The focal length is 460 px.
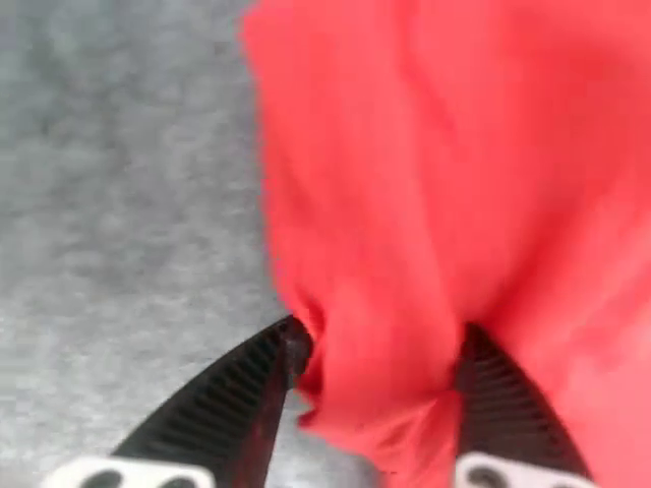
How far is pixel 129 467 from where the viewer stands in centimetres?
7.4

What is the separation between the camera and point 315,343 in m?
0.113

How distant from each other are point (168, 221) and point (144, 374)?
0.045 meters

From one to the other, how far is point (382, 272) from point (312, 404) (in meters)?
0.042

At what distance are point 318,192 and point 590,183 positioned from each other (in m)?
0.058

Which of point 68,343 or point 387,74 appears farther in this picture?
point 68,343

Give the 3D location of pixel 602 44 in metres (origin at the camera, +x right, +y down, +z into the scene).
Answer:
(0.051, -0.038, 0.087)

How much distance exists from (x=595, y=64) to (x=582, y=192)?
26 mm

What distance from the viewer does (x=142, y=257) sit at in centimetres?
10.2

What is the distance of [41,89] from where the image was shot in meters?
0.084

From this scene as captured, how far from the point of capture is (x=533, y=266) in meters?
0.107

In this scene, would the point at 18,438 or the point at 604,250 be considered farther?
the point at 18,438

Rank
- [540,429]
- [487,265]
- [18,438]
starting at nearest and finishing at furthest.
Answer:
1. [540,429]
2. [487,265]
3. [18,438]

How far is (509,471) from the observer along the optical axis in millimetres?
76

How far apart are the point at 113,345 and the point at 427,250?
0.261ft

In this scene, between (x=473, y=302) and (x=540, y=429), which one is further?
(x=473, y=302)

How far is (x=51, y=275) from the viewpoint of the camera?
0.340 ft

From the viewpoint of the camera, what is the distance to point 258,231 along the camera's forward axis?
0.100 meters

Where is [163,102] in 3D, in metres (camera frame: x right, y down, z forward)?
(-0.032, -0.027, 0.086)

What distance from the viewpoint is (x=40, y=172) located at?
0.302 feet

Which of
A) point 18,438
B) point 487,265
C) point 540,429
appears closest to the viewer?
point 540,429

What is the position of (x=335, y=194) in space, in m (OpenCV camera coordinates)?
(0.000, -0.011, 0.097)

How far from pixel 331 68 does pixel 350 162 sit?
1.8 centimetres
